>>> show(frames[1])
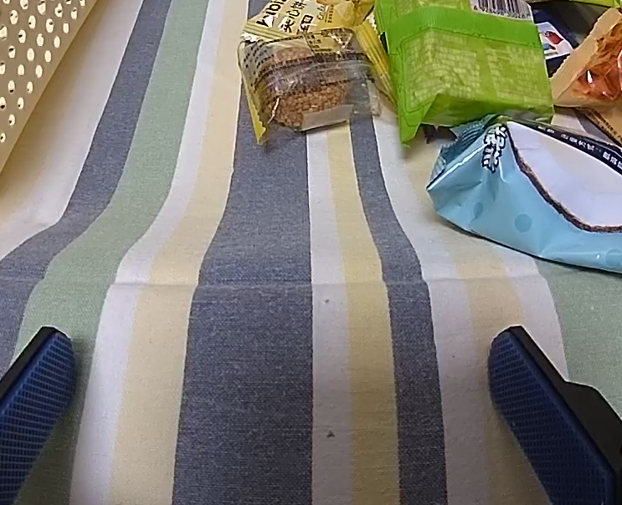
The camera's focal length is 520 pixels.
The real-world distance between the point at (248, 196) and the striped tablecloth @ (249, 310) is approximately 0.07 meters.
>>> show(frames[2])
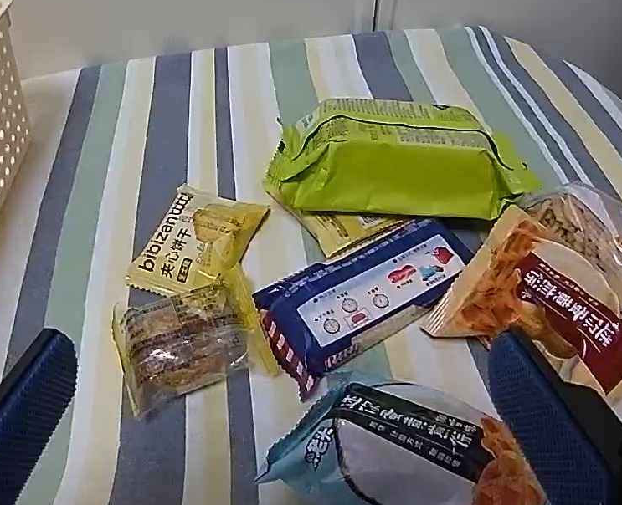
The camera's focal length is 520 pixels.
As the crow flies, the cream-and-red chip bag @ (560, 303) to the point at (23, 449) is 0.20 meters.
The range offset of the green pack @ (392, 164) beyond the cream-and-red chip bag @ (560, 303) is 0.06 meters.
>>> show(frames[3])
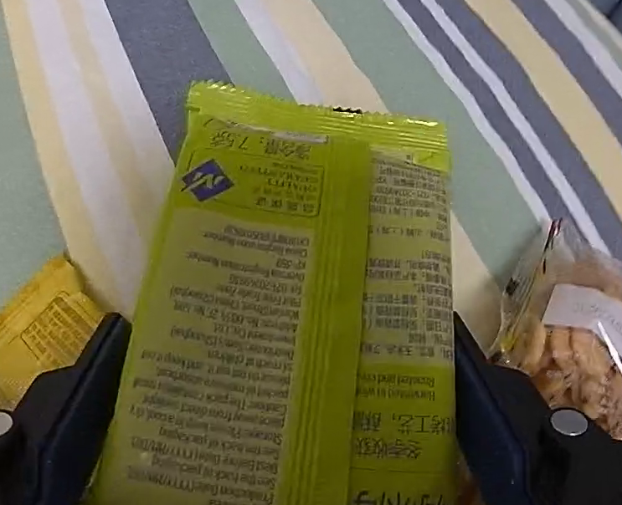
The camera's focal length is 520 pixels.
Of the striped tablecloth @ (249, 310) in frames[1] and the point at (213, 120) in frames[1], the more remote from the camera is the point at (213, 120) in frames[1].
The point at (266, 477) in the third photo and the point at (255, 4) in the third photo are 0.19 meters apart.
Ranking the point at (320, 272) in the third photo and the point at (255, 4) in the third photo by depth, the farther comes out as the point at (255, 4) in the third photo.
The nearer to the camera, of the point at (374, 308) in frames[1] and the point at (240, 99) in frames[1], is the point at (374, 308) in frames[1].
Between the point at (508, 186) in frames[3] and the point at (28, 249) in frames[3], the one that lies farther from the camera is the point at (508, 186) in frames[3].
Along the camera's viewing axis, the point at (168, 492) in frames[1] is 0.10 meters out.
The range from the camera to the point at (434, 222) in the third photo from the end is 0.16 meters.
